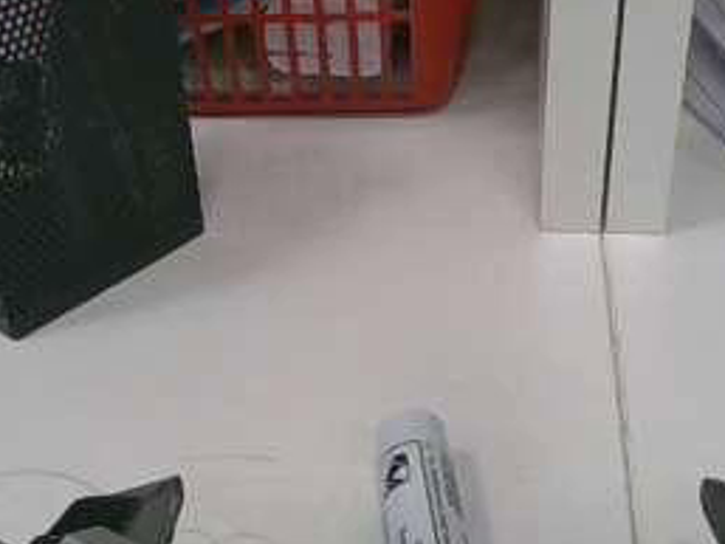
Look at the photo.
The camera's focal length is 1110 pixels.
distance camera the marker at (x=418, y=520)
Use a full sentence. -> The depth of the marker at (x=418, y=520) is 22.4 cm.
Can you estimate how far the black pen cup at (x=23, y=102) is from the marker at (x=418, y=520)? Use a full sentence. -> Measured in 3D, the distance from the marker at (x=418, y=520) to the black pen cup at (x=23, y=102) is 14.8 cm.
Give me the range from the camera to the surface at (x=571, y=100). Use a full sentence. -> In camera coordinates, the surface at (x=571, y=100) has a depth of 31.4 cm.
